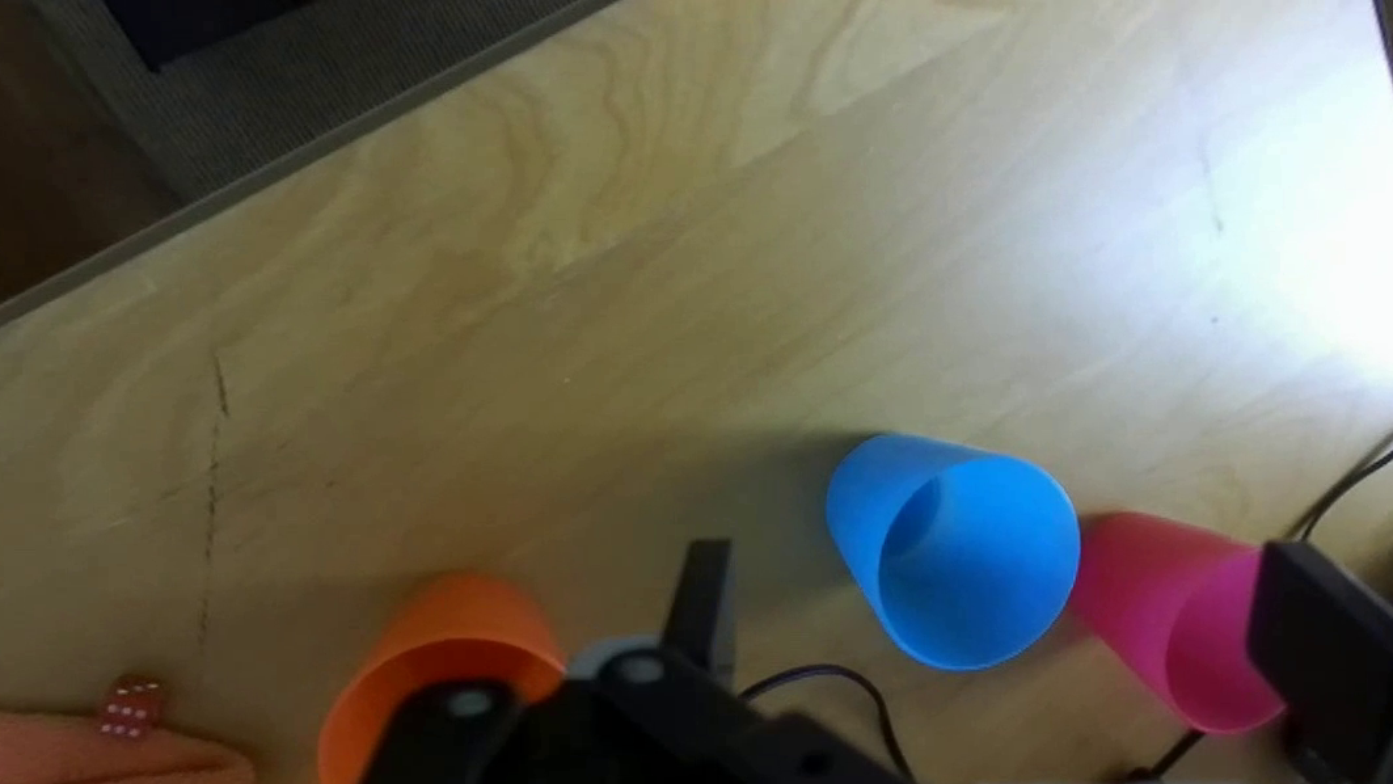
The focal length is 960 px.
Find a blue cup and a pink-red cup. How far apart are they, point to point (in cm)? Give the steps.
Blue cup: at (954, 526), depth ≈ 40.1 cm
Pink-red cup: at (1164, 585), depth ≈ 36.7 cm
Offset across the image ≈ 7.8 cm
Depth offset = 40.1 - 36.7 = 3.4 cm
Distance = sqrt(offset across the image^2 + depth offset^2) = sqrt(7.8^2 + 3.4^2) = 8.5 cm
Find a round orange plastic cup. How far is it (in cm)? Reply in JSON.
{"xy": [471, 631], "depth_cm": 29.2}
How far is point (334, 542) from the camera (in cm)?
33.8
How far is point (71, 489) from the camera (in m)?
0.309
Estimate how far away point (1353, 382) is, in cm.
45.9
